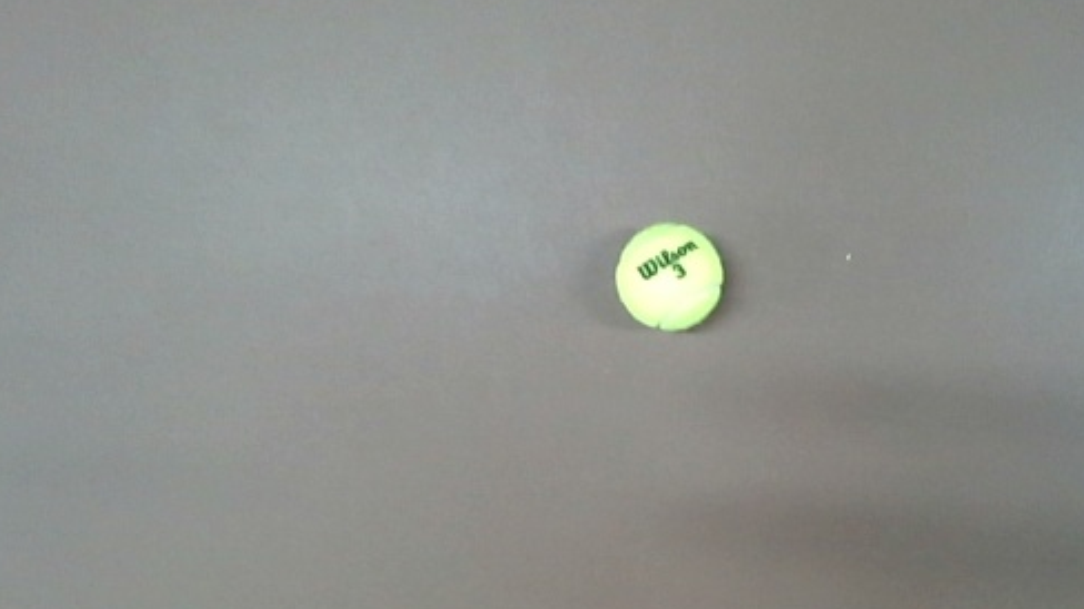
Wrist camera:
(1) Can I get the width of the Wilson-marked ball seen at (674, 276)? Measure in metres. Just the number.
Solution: 0.070
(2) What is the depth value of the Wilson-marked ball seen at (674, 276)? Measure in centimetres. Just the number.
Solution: 53.3
